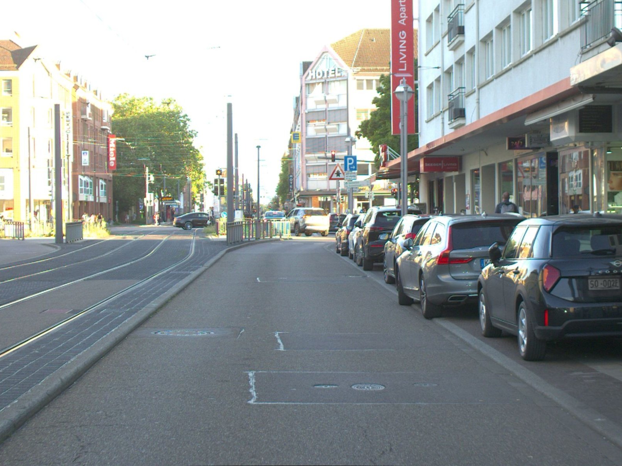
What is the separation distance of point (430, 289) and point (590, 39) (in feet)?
36.6

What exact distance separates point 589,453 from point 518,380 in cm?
371

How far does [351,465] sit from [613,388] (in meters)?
3.99

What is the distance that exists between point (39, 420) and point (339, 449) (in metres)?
2.33

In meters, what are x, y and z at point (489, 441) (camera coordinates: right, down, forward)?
(1.21, 1.40, 9.02)

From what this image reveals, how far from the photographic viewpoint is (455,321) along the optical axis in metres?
18.6

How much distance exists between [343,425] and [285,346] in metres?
5.46

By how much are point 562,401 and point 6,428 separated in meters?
4.50

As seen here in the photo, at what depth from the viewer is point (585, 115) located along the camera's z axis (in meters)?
24.5

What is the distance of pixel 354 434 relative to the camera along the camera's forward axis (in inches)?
366

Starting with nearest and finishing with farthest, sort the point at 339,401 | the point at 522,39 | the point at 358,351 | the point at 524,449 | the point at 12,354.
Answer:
1. the point at 524,449
2. the point at 339,401
3. the point at 12,354
4. the point at 358,351
5. the point at 522,39

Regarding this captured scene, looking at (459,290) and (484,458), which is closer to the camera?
(484,458)

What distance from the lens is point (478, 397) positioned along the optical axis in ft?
36.2

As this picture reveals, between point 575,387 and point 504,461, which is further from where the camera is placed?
point 575,387

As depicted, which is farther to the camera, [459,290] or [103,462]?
[459,290]

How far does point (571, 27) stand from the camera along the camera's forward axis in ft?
99.0

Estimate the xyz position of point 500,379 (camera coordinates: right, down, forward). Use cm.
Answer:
(176, 135, 1241)

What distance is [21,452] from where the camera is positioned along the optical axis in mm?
8493

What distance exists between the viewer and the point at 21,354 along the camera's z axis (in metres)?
13.5

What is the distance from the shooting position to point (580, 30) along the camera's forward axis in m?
29.2

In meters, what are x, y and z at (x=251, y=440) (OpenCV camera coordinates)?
(-0.40, 1.39, 8.98)

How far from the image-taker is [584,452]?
8.78 metres

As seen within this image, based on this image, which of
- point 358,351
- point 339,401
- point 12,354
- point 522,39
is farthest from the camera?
point 522,39
